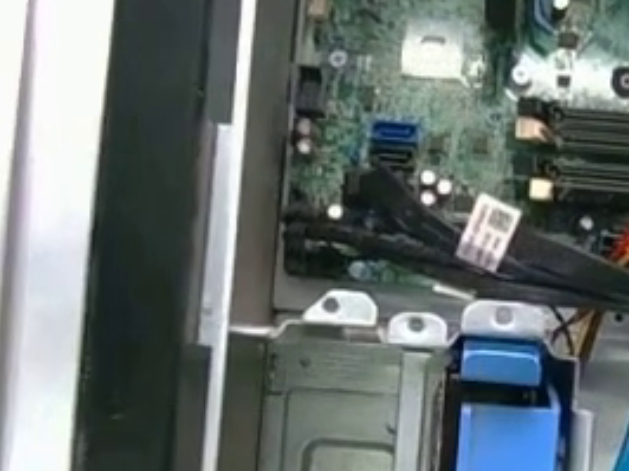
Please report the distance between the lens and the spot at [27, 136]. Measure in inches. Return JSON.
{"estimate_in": 15.4}
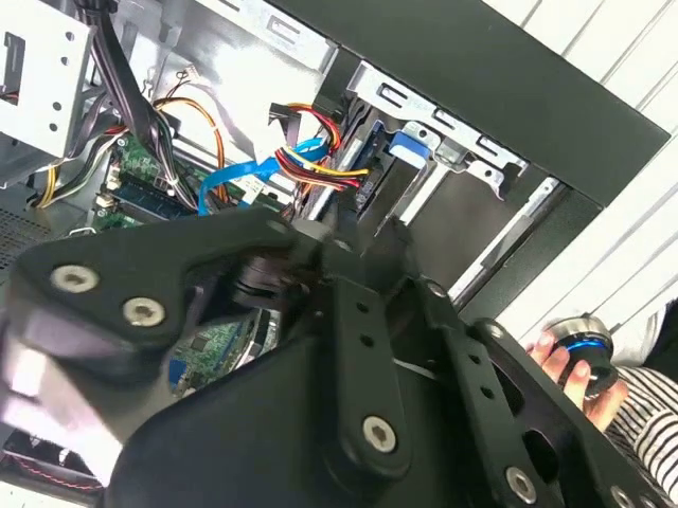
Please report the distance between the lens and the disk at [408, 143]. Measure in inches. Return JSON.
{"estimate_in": 7.2}
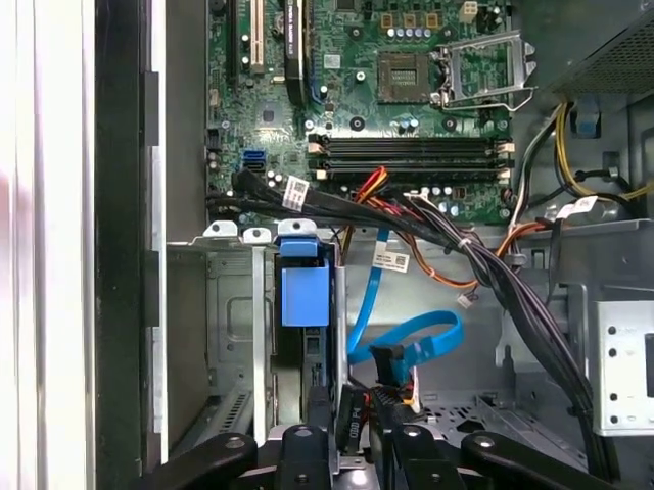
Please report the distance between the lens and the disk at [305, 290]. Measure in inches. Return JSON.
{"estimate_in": 7.2}
